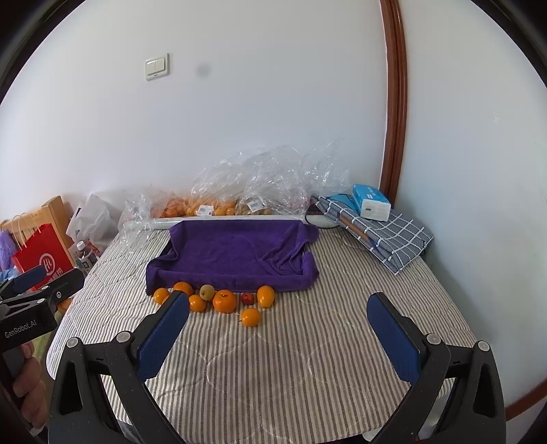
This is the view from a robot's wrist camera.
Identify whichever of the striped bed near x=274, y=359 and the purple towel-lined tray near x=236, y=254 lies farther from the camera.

purple towel-lined tray

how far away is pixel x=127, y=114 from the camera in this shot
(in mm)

512

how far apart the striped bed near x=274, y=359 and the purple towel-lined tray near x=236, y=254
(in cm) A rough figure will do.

26

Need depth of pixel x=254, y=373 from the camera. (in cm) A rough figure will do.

25

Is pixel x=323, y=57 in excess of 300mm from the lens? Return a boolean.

True

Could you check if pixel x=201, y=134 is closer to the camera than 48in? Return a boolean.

True

